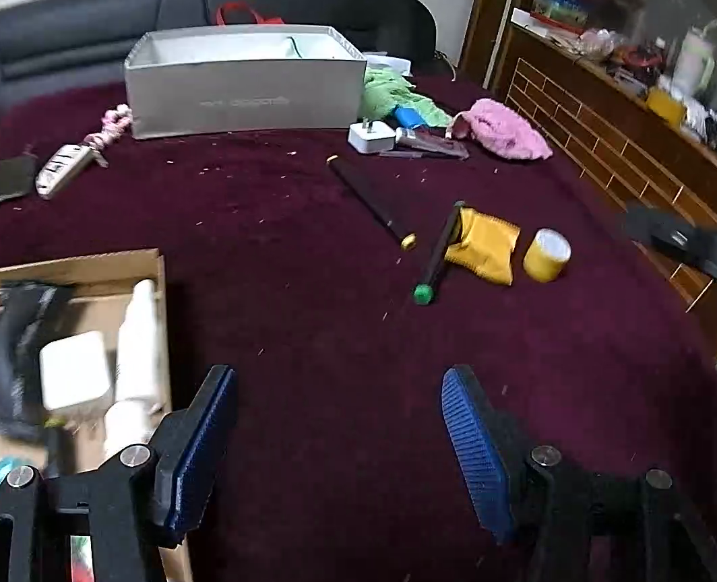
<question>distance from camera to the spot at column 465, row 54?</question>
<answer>147 centimetres</answer>
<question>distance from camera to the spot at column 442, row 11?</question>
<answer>150 centimetres</answer>
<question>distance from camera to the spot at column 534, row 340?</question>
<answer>32 centimetres</answer>
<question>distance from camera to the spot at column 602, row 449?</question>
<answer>26 centimetres</answer>
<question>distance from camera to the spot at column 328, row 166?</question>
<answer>44 centimetres</answer>
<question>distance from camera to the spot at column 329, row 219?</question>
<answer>38 centimetres</answer>
